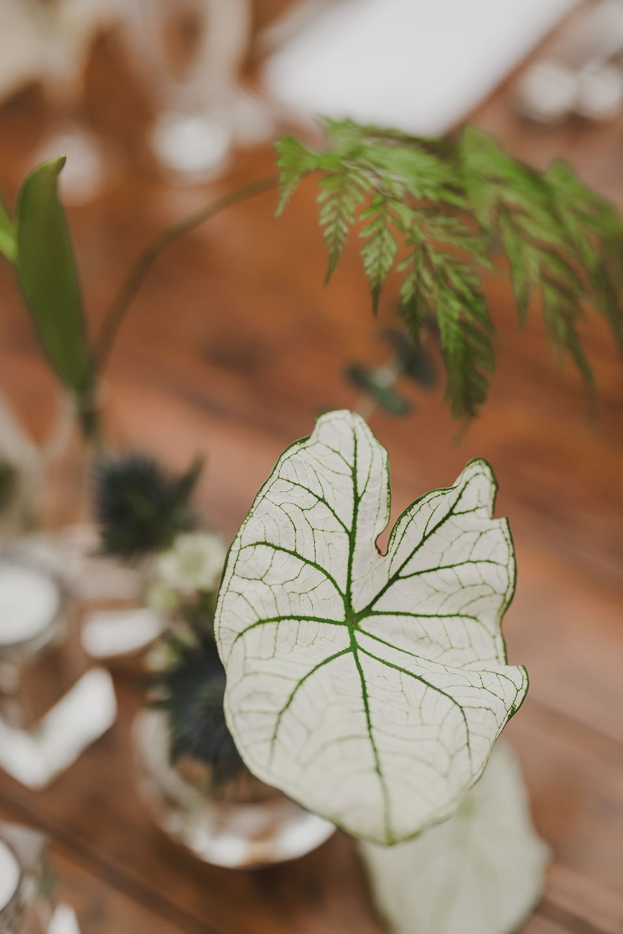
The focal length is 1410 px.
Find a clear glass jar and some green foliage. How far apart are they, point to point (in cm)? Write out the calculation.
Clear glass jar: at (221, 809), depth ≈ 59.2 cm
Green foliage: at (52, 277), depth ≈ 54.4 cm
Offset in the image plane ≈ 22.5 cm
Depth offset = 59.2 − 54.4 = 4.8 cm
Straight-line distance = √(offset in the image plane² + depth offset²) = √(22.5² + 4.8²) = 23.0 cm
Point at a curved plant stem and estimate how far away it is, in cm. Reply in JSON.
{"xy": [151, 258], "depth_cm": 59.2}
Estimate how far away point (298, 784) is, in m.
0.390
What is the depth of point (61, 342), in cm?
57.7
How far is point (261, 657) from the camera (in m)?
0.413
